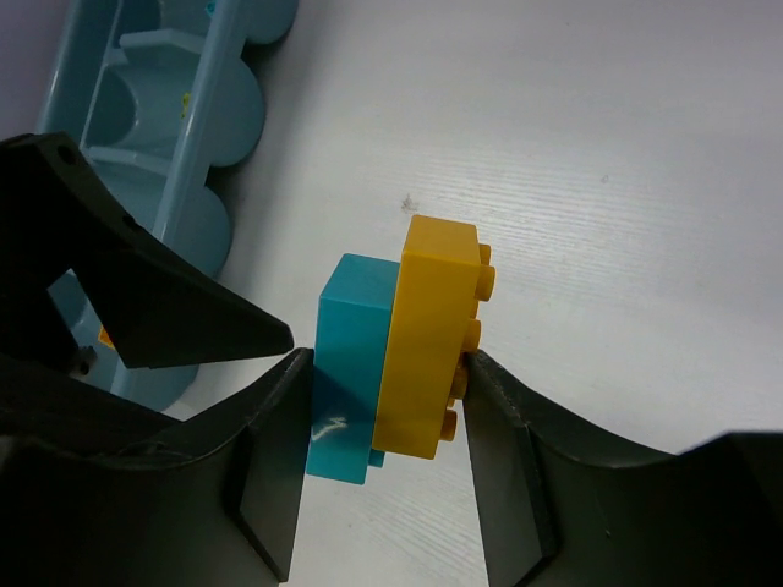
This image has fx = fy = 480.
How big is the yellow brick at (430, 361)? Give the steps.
Physical size ≈ 6.9 cm
Edges: (414, 455), (456, 222)
Apparent size = √((456 - 414)² + (455 - 222)²) = 237 px
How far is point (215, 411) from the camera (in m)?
0.095
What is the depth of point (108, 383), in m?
0.497
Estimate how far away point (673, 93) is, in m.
0.284
